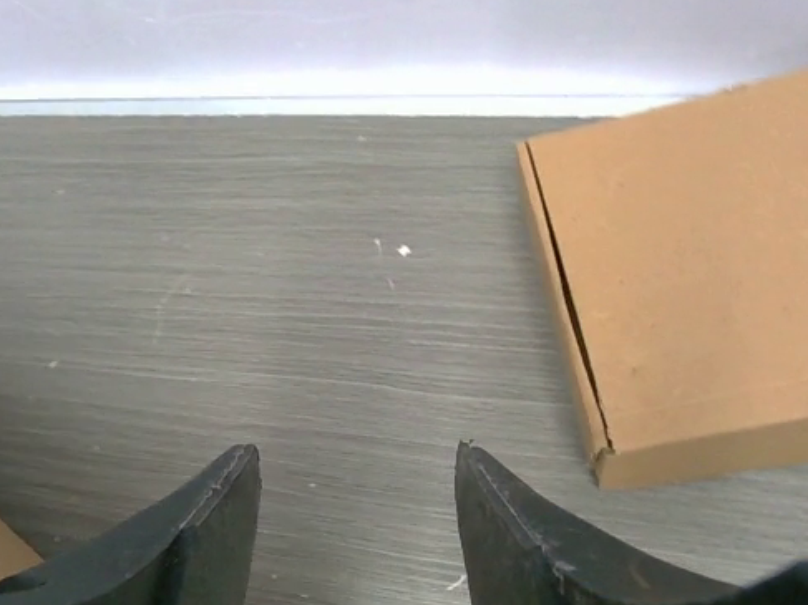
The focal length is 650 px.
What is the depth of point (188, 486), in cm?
11.3
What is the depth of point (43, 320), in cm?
47.7
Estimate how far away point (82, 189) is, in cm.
50.6
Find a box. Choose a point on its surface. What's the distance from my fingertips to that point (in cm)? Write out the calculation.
Where the fingertips would meet: at (351, 455), depth ≈ 14.9 cm
Box: at (719, 232), depth ≈ 32.4 cm
Ahead = object depth - fingertip depth = 32.4 - 14.9 = 17.5 cm
Right of the fingertips ≈ 18.2 cm
Down from the fingertips ≈ -9.0 cm
Total distance = √(ahead² + right² + down²) = √(17.5² + 18.2² + (-9.0)²) = 26.8 cm
